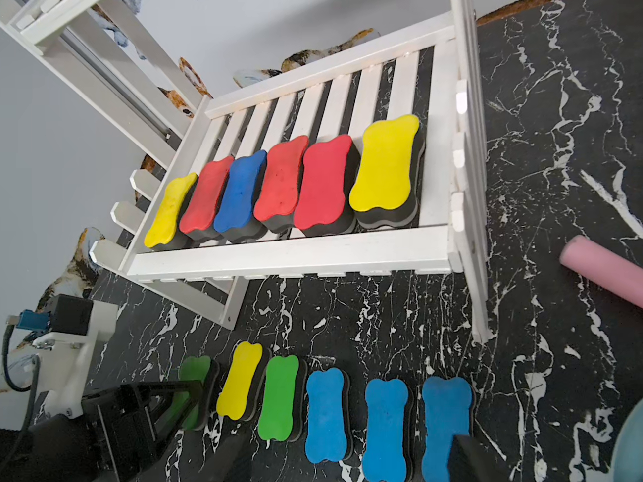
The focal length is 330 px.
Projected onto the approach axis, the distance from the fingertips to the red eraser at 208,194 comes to 20.8 cm.
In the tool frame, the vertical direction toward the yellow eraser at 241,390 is down.
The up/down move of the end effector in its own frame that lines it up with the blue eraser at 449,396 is 11.2 cm down.
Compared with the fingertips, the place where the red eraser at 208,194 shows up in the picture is higher.
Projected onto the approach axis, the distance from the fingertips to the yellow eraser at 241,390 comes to 18.9 cm.
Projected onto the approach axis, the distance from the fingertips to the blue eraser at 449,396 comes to 12.5 cm.
